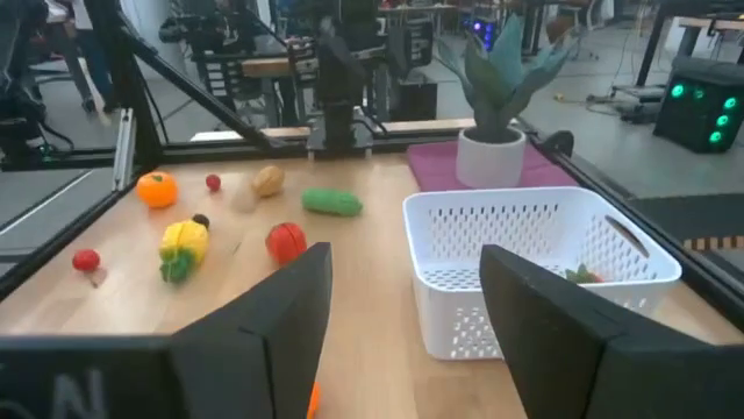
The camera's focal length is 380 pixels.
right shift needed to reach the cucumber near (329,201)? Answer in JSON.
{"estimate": false}
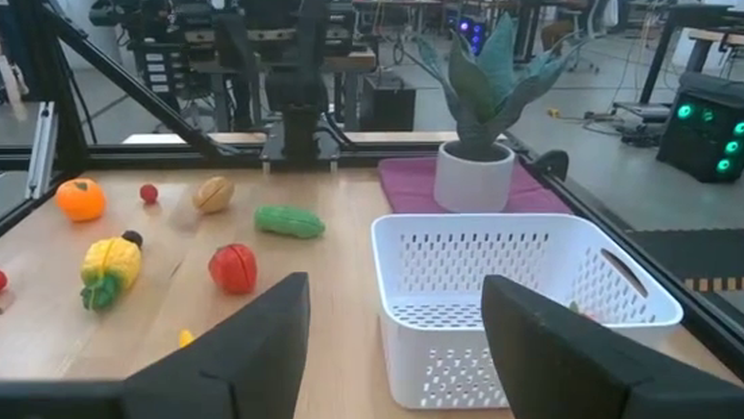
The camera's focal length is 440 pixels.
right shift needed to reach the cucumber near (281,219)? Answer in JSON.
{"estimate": false}
